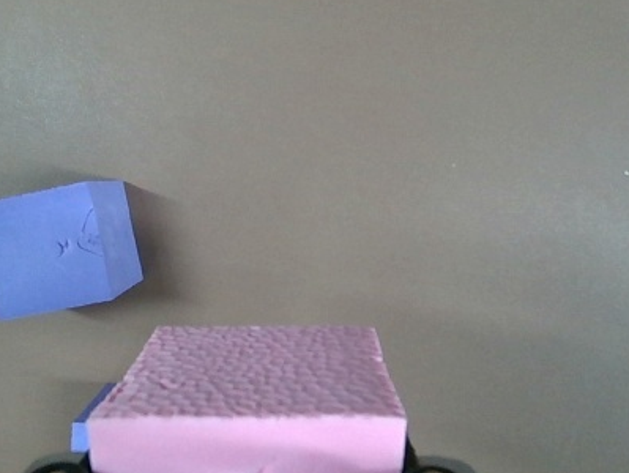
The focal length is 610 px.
<question>From the camera, how far is the pink foam cube near (x=249, y=420)? In cm, please. Use a full sentence.</question>
<answer>The camera is separated from the pink foam cube near (x=249, y=420) by 11.0 centimetres.</answer>
<question>Measure how much further back the surface at (x=89, y=158) is relative to the purple foam cube near (x=54, y=248). In cm, please. Use a full sentence.</question>
<answer>With the purple foam cube near (x=54, y=248) set to zero depth, the surface at (x=89, y=158) sits at 5.5 centimetres.</answer>
<question>Please report the distance between the lens and the surface at (x=144, y=426). In cm, please. Use a full sentence.</question>
<answer>In this image, the depth of the surface at (x=144, y=426) is roughly 11.1 centimetres.</answer>
